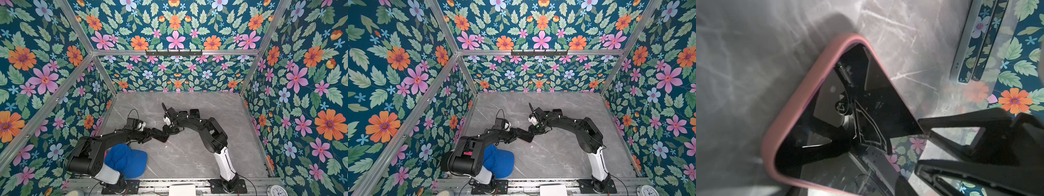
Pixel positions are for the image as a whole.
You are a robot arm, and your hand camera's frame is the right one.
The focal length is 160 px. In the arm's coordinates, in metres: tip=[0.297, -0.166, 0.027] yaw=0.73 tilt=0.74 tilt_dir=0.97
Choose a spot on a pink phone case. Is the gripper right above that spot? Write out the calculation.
Pink phone case: at (800, 96)
Going straight down, the gripper lands at: (842, 178)
Error right in the picture ≈ -0.020 m
Error up in the picture ≈ 0.054 m
Picture right, in the arm's axes = (cos(yaw), sin(yaw)) = (cos(0.73), sin(0.73)) = (0.745, 0.667)
Picture up, in the arm's axes = (-sin(yaw), cos(yaw)) = (-0.667, 0.745)
Move = error right × picture right + error up × picture up = -0.020 × (0.745, 0.667) + 0.054 × (-0.667, 0.745) = (-0.051, 0.027) m
Target = tip + move = (0.297, -0.166) + (-0.051, 0.027) = (0.246, -0.139) m
Length of the move = √((-0.051)² + 0.027²) = 0.058 m
Lined up (within 0.02 m)? 0.058 ≥ 0.02, so no
